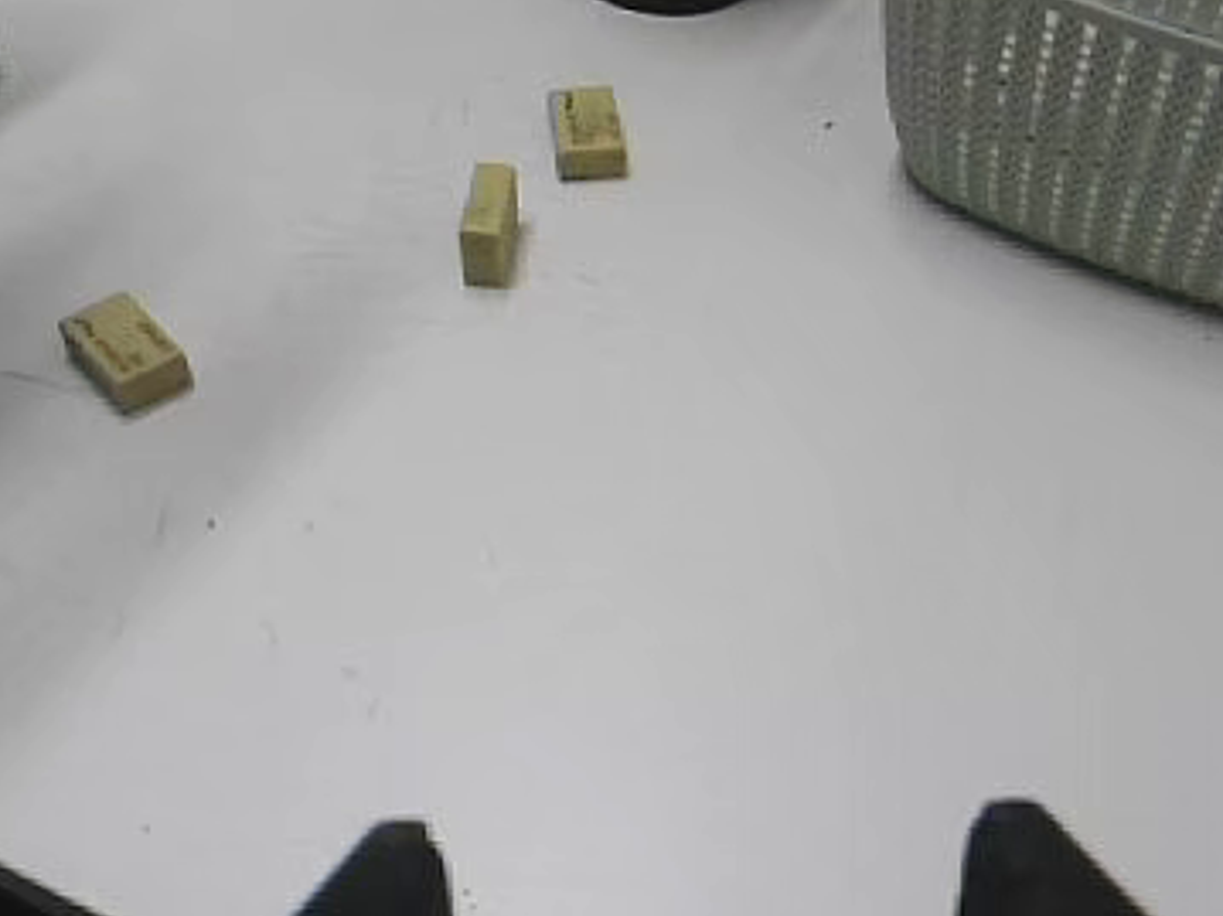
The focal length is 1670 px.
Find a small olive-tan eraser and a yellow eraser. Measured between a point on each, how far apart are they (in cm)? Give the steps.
Small olive-tan eraser: pixel (492, 209), depth ~ 48.1 cm
Yellow eraser: pixel (127, 355), depth ~ 45.1 cm
Difference in the image plane ~ 10.4 cm
Depth difference = 48.1 - 45.1 = 3.0 cm
Total distance = sqrt(difference in the image plane**2 + depth difference**2) = sqrt(10.4**2 + 3.0**2) = 10.8 cm
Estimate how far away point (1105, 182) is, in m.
0.472
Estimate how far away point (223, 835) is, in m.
0.375
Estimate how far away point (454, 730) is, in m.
0.394
